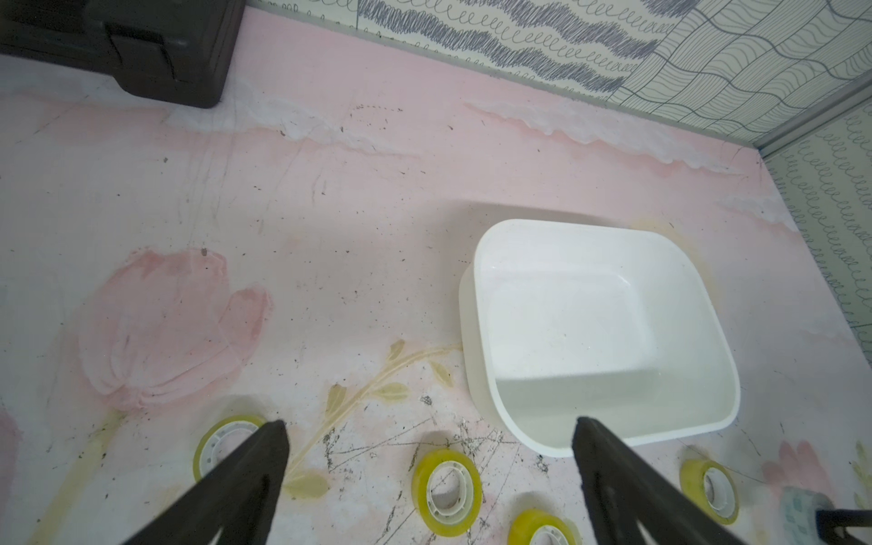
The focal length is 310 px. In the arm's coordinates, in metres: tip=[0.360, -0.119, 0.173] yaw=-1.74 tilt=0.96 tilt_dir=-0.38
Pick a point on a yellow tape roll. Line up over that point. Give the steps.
Yellow tape roll: at (449, 521)
Where the gripper would land: (374, 432)
Gap right in the image ≈ 0.054 m
Gap up in the image ≈ -0.052 m
Image right, in the arm's axes = (cos(yaw), sin(yaw)) = (cos(-1.74), sin(-1.74)) = (-0.168, -0.986)
Image up, in the arm's axes = (-sin(yaw), cos(yaw)) = (0.986, -0.168)
Move = gap right × image right + gap up × image up = 0.054 × (-0.168, -0.986) + (-0.052) × (0.986, -0.168) = (-0.060, -0.045) m
Target = tip + move = (0.360, -0.119) + (-0.060, -0.045) = (0.300, -0.164) m
Distance to move = √((-0.060)² + (-0.045)²) = 0.075 m
Lined up before moving (within 0.02 m)? 0.075 ≥ 0.02, so no
